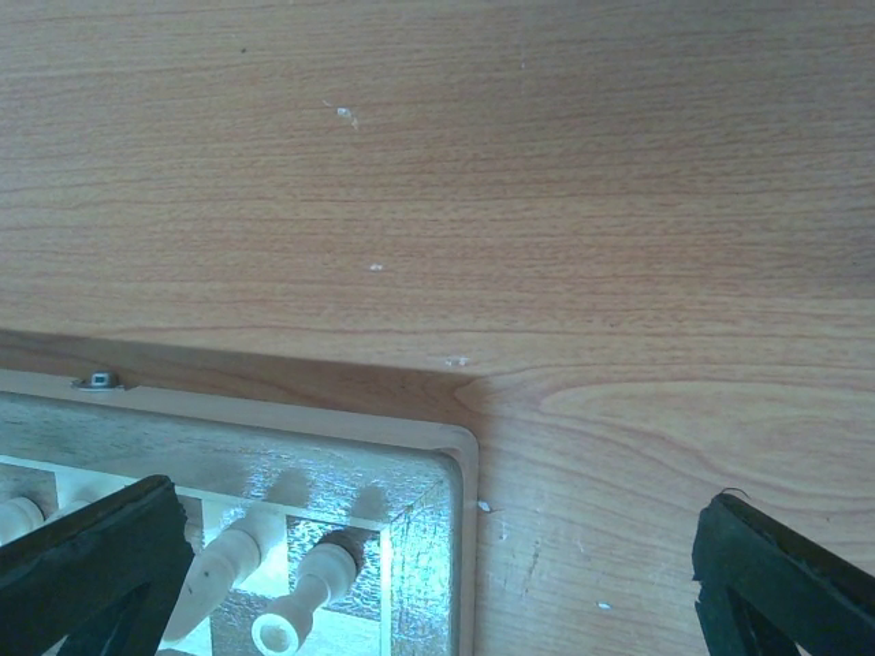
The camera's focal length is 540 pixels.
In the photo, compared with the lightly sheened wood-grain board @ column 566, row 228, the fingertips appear lower.
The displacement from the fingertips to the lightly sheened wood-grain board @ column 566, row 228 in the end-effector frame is 3.3 centimeters right, 3.2 centimeters up and 7.6 centimeters forward.
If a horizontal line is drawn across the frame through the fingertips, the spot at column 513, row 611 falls below it.
